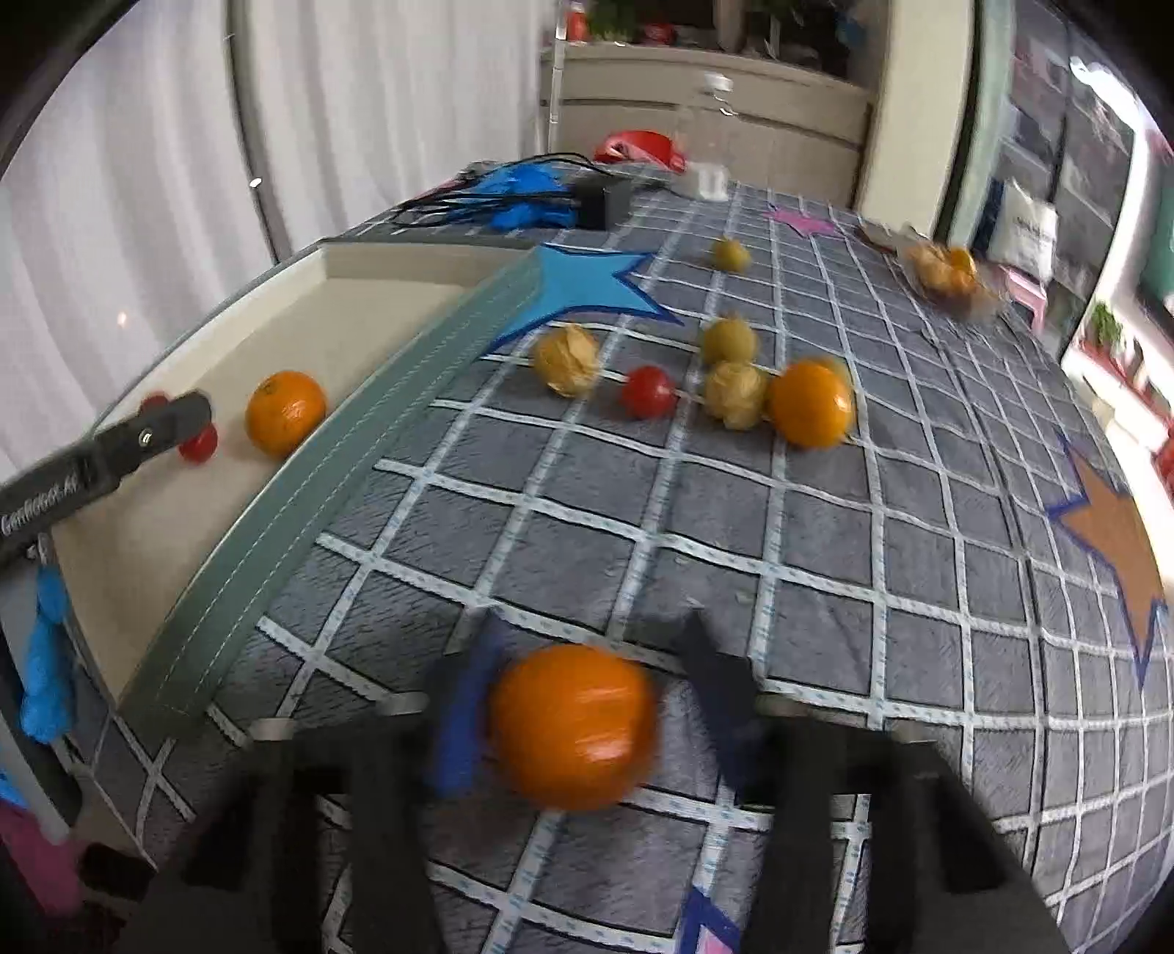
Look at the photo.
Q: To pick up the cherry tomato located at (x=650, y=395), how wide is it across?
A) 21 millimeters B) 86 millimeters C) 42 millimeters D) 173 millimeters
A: A)
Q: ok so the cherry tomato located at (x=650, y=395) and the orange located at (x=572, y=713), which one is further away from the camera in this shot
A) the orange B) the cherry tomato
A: B)
